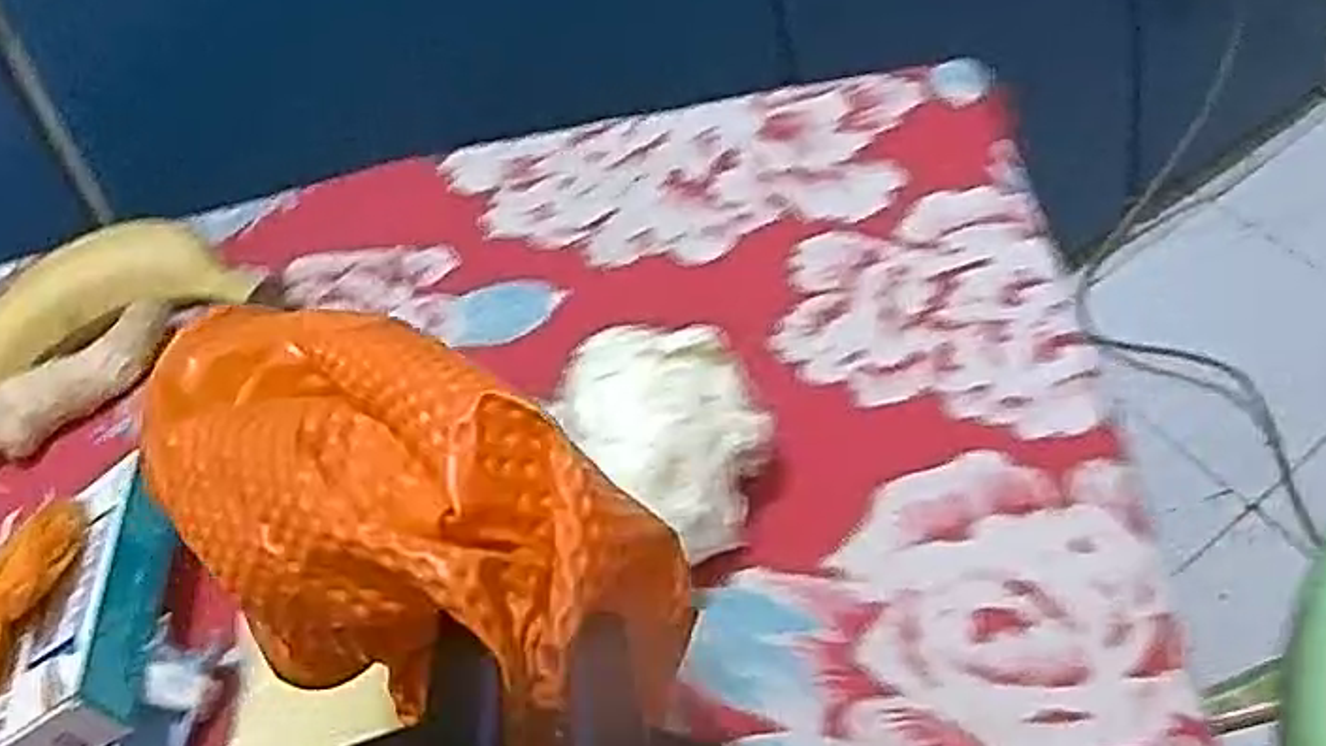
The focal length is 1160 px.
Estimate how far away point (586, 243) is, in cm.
40.1
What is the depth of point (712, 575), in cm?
27.8
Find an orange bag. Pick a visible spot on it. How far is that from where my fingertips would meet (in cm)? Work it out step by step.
Where the fingertips would meet: pixel (542, 666), depth: about 12.9 cm
Orange bag: pixel (347, 471), depth: about 12.7 cm
Ahead = object depth - fingertip depth = 12.7 - 12.9 = -0.2 cm
Right of the fingertips: about -2.2 cm
Down from the fingertips: about -2.3 cm
Distance = sqrt(ahead^2 + right^2 + down^2) = sqrt((-0.2)^2 + (-2.2)^2 + (-2.3)^2) = 3.2 cm
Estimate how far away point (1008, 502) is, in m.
0.266
